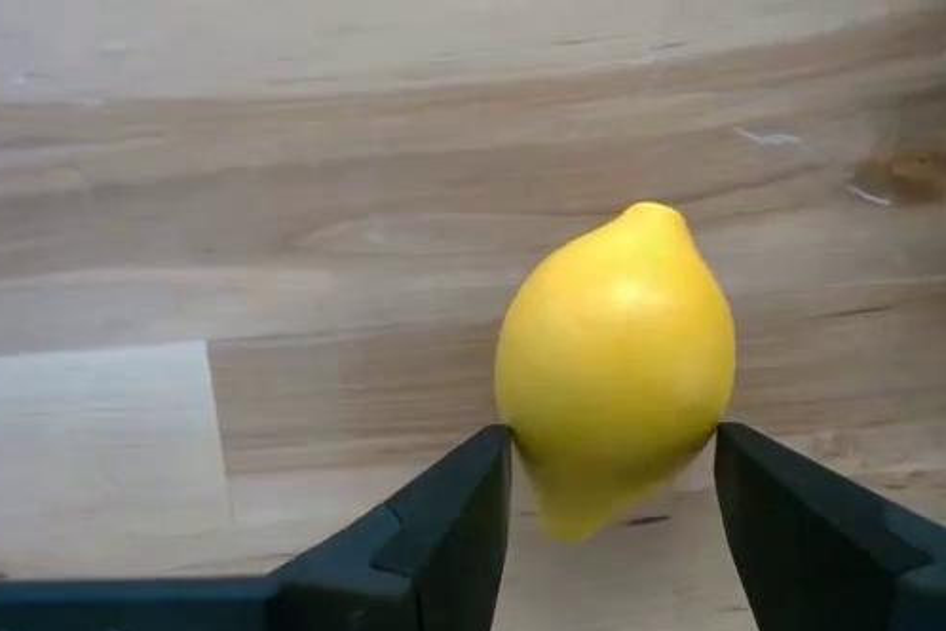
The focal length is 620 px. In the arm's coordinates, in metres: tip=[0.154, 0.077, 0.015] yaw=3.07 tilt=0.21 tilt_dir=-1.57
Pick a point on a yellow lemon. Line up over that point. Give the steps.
Yellow lemon: at (612, 362)
Going straight down, the gripper lands at: (620, 450)
Error right in the image ≈ -0.002 m
Error up in the image ≈ 0.017 m
Image right, in the arm's axes = (cos(yaw), sin(yaw)) = (cos(3.07), sin(3.07)) = (-0.997, 0.072)
Image up, in the arm's axes = (-sin(yaw), cos(yaw)) = (-0.072, -0.997)
Move = error right · image right + error up · image up = -0.002 · (-0.997, 0.072) + 0.017 · (-0.072, -0.997) = (0.001, -0.017) m
Goal = tip + move = (0.154, 0.077) + (0.001, -0.017) = (0.155, 0.060) m
Distance to move = √(0.001² + (-0.017)²) = 0.017 m
Lined up before moving (within 0.02 m)? 0.017 < 0.02, so yes
